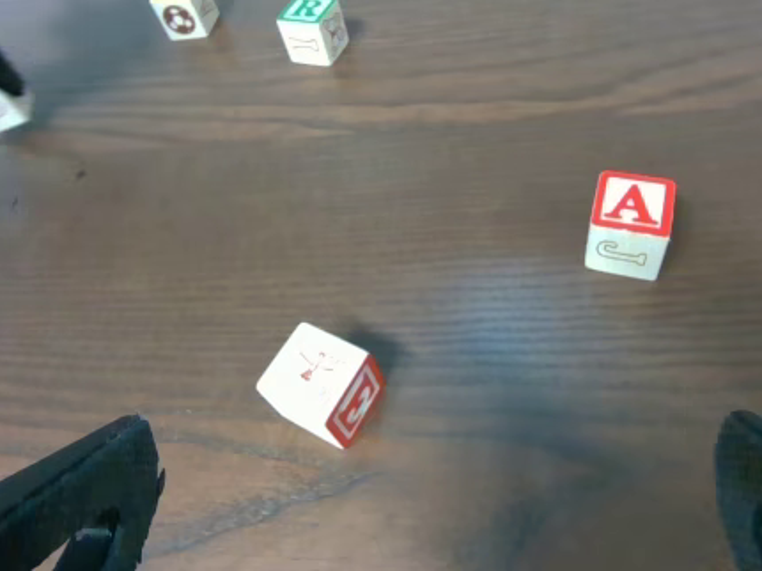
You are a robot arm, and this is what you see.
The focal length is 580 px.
**Check: the cube at column 635, row 199 lies to the left of the end effector? Answer in JSON.**
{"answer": false}

**How deep is the cube at column 635, row 199 relative to the fingertips, in the gripper's pointing direction? I need it in millimetres. Answer in JSON.**
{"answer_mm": 141}

